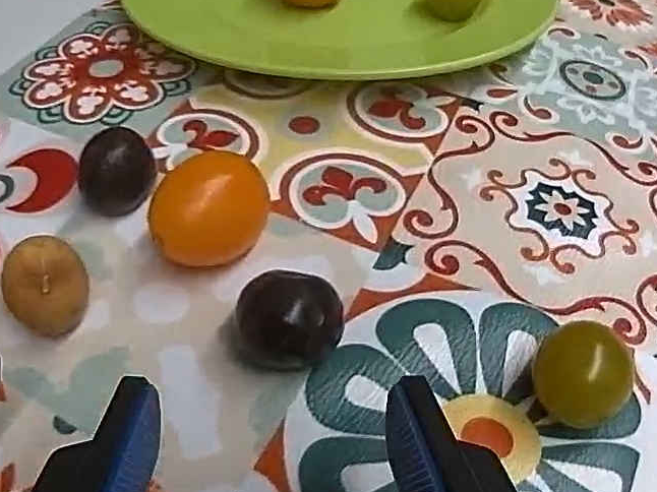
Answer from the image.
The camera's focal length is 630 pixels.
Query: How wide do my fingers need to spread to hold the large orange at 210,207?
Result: Measured across, the large orange at 210,207 comes to 3.5 cm.
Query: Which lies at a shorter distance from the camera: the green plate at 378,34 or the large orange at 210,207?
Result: Between the green plate at 378,34 and the large orange at 210,207, the one more in the foreground is the large orange.
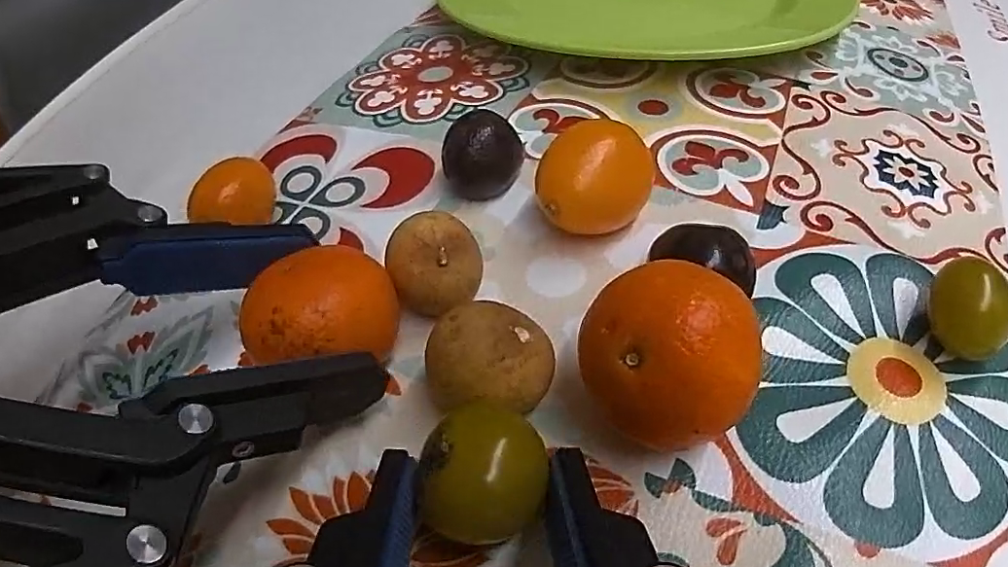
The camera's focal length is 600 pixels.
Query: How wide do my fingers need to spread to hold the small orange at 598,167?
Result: Measured across, the small orange at 598,167 comes to 3.3 cm.
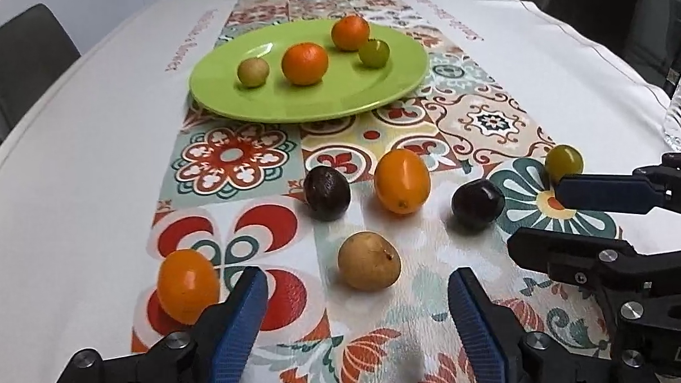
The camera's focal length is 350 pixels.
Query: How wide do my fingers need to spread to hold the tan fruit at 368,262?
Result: Measured across, the tan fruit at 368,262 comes to 2.6 cm.
